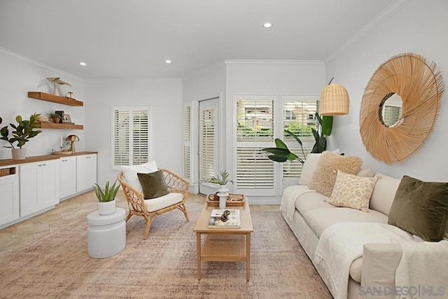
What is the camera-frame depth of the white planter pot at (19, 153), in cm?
374.4
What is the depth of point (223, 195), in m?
2.826
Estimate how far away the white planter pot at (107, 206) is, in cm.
257.2
